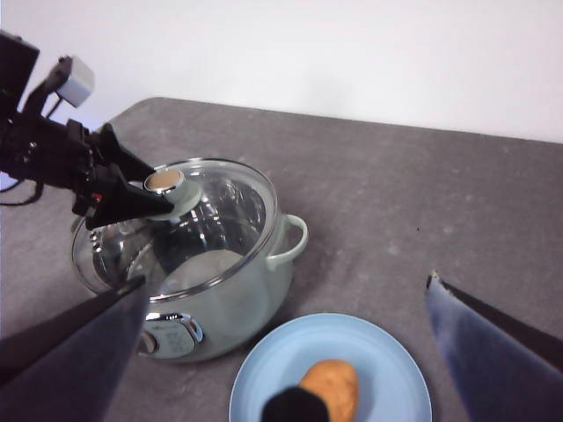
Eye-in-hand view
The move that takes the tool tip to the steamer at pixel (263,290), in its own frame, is 0.027m to the left, 0.171m down and 0.263m forward.
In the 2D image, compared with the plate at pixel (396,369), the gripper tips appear higher.
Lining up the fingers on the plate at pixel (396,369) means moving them 0.117m to the right and 0.246m down.
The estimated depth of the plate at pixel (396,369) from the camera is 0.432m.
